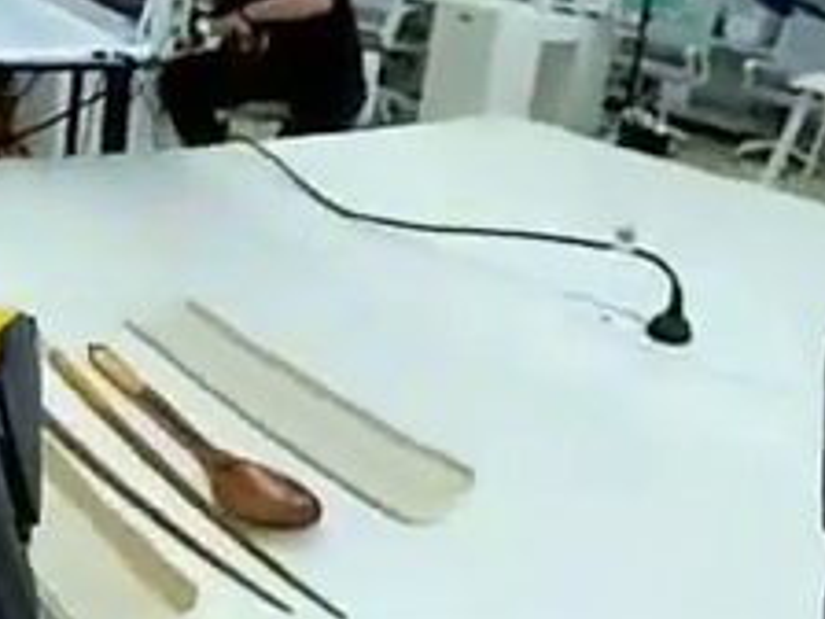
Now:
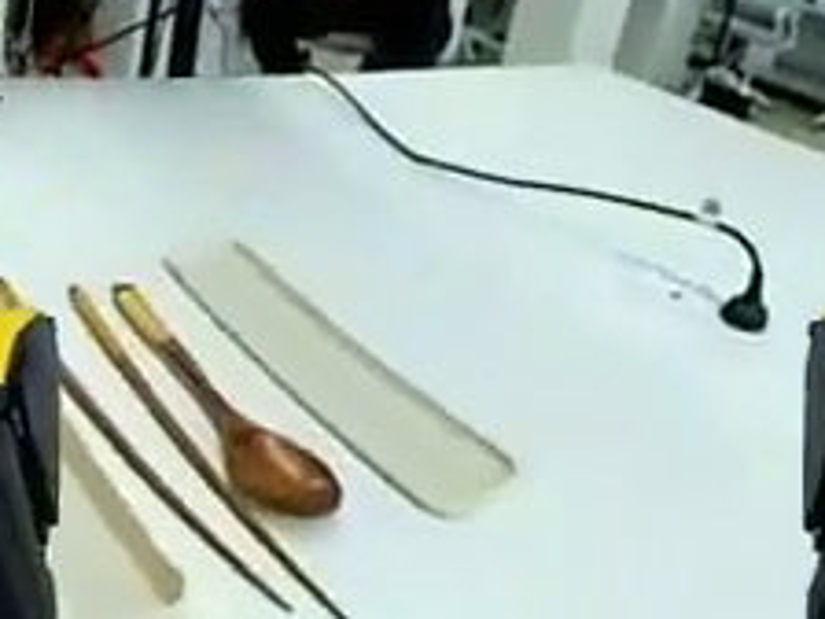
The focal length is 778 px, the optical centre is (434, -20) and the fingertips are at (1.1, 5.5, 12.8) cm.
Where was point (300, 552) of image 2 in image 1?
[290, 561]
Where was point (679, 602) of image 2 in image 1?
[643, 582]
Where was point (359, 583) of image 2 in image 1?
[346, 584]
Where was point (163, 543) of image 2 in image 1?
[171, 559]
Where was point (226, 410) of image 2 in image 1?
[205, 446]
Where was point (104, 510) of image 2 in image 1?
[109, 534]
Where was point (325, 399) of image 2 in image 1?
[295, 431]
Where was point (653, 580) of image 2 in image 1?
[616, 564]
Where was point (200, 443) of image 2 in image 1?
[186, 475]
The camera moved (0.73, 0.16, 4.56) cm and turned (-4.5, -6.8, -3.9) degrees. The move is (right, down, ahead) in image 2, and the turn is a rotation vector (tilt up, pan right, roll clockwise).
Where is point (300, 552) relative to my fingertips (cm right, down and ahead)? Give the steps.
Same point in image 1: (290, 561)
Lens distortion: too large to triangulate
Depth ≈ 23.8 cm
Right of the camera ≈ -5.2 cm
Down from the camera ≈ 22.1 cm
From the fingertips = (right, down, depth) − fingertips = (-5.2, 22.1, 23.8) − (1.1, 5.5, 12.8) = (-6.3, 16.6, 11.0) cm
Would the fingertips close on that exact spot? no
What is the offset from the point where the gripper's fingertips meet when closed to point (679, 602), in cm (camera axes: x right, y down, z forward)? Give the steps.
Same point in image 1: (643, 582)
Lens distortion: too large to triangulate
Depth ≈ 23.3 cm
Right of the camera ≈ 10.1 cm
Down from the camera ≈ 25.7 cm
From the fingertips = (right, down, depth) − fingertips = (10.1, 25.7, 23.3) − (1.1, 5.5, 12.8) = (9.0, 20.2, 10.5) cm
Would the fingertips close on that exact spot? no
